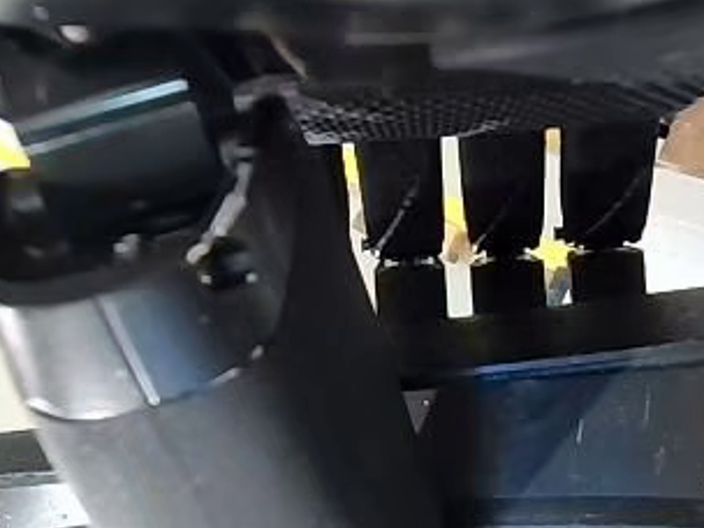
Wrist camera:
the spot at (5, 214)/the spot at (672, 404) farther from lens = the spot at (672, 404)
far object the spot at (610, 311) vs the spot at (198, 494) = the spot at (610, 311)
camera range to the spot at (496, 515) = 100 millimetres
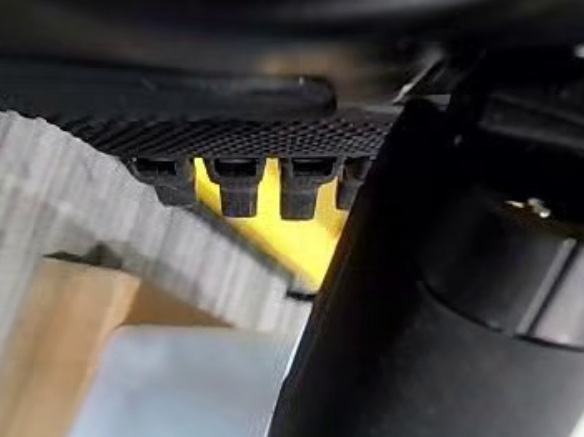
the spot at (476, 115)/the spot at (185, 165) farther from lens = the spot at (185, 165)
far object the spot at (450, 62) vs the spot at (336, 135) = the spot at (336, 135)
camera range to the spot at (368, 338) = 68 millimetres
